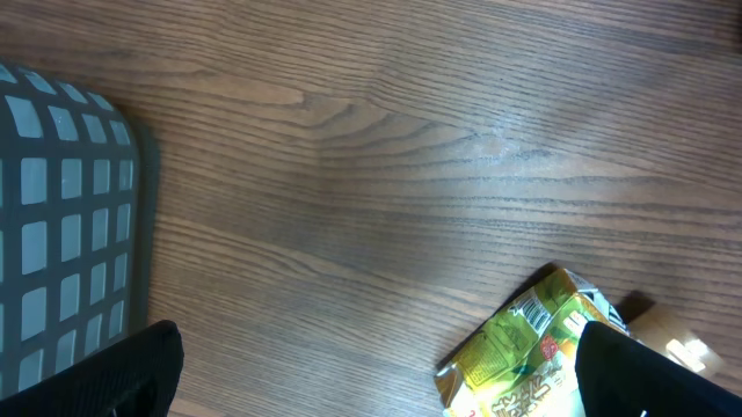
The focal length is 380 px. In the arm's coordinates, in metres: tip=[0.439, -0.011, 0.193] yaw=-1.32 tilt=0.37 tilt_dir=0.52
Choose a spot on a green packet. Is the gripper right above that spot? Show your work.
Green packet: pixel (506, 378)
Going straight down, the gripper lands at: (397, 227)
Offset right in the image ≈ 0.077 m
Offset up in the image ≈ -0.097 m
Image right, in the arm's axes = (cos(yaw), sin(yaw)) = (cos(-1.32), sin(-1.32)) = (0.248, -0.969)
Image up, in the arm's axes = (-sin(yaw), cos(yaw)) = (0.969, 0.248)
Move = offset right × image right + offset up × image up = 0.077 × (0.248, -0.969) + (-0.097) × (0.969, 0.248) = (-0.075, -0.099) m
New position = tip + move = (0.439, -0.011) + (-0.075, -0.099) = (0.364, -0.110) m
Length of the move = √((-0.075)² + (-0.099)²) = 0.124 m
Lined up (within 0.02 m)? 0.124 ≥ 0.02, so no
